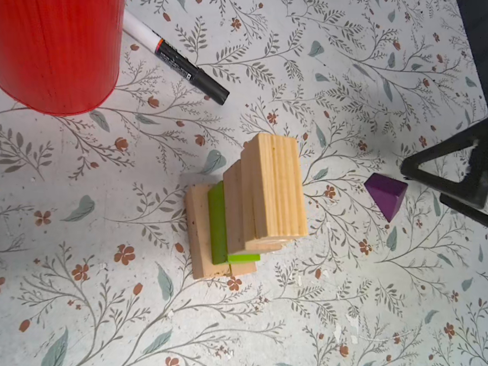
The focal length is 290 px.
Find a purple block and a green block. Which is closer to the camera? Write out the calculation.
Purple block: at (385, 195), depth ~ 35.5 cm
Green block: at (217, 223), depth ~ 23.4 cm
Comparison: 23.4 < 35.5
Closer to the camera: green block
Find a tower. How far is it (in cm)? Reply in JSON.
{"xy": [248, 206], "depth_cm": 18.9}
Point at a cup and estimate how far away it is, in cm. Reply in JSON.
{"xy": [43, 35], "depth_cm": 17.3}
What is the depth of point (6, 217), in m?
0.22
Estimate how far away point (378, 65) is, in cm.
42.9
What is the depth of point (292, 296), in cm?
30.1
